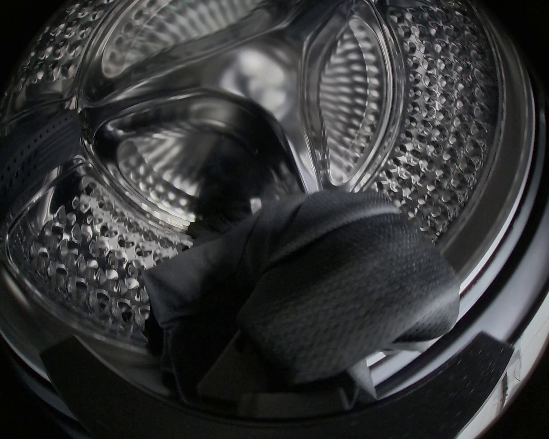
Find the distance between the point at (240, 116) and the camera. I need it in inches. 5.7in
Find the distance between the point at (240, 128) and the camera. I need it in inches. 6.3in
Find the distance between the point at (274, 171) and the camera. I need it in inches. 8.3in
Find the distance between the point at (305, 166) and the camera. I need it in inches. 8.1in
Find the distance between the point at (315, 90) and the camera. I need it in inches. 5.5in
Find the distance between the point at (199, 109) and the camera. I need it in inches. 5.1in
